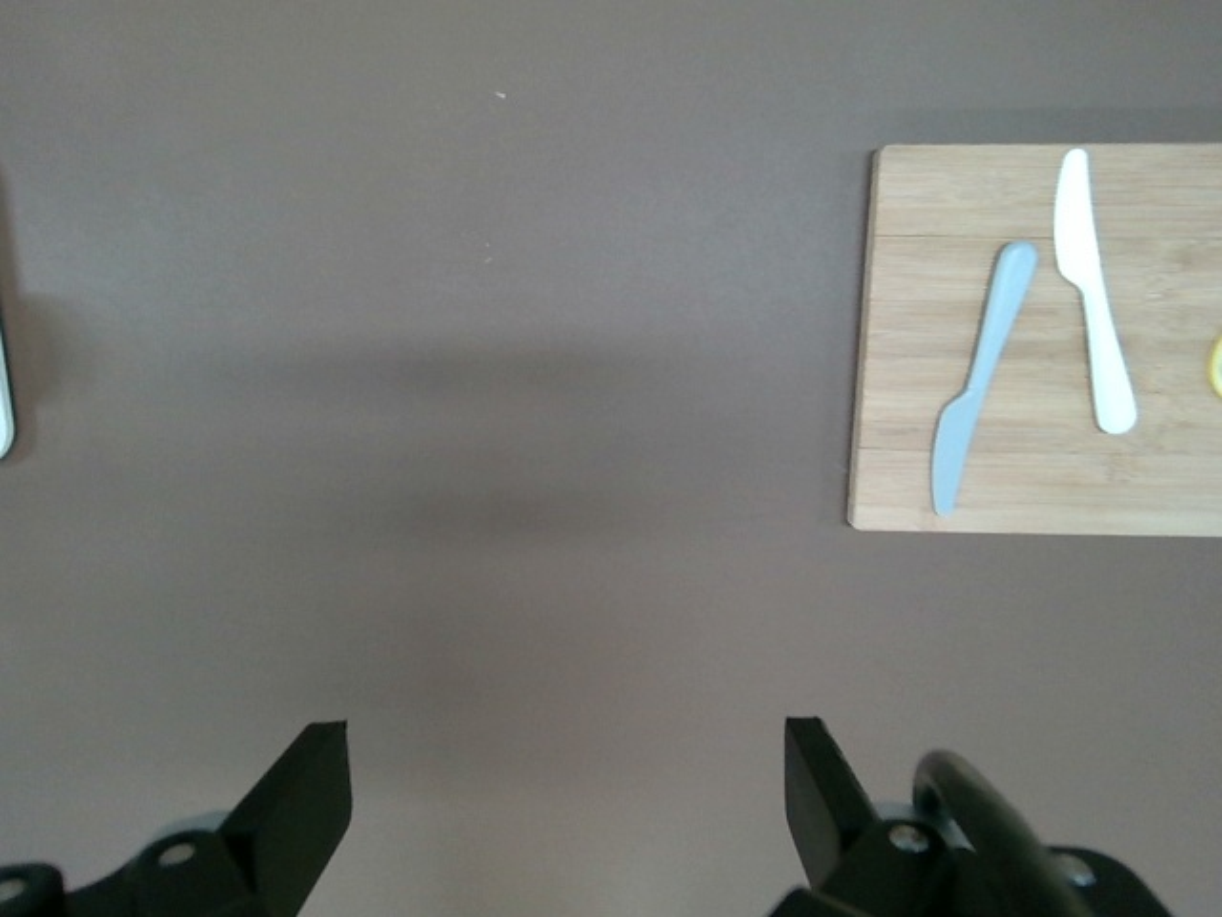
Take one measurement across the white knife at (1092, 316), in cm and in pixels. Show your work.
Actual span ≈ 16.9 cm
Edge pixels: (1063, 163), (1115, 433)
Apparent span = √((1115 − 1063)² + (433 − 163)²) = 275 px
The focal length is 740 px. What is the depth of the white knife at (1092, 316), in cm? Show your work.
Depth = focal length × actual span ÷ apparent span = 740 × 16.9 ÷ 275 = 45.5 cm
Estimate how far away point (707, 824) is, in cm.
55.0
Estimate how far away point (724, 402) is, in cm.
48.3
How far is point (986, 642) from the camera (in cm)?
51.1
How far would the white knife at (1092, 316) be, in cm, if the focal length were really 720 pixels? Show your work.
Depth = focal length × actual span ÷ apparent span = 720 × 16.9 ÷ 275 = 44.2 cm
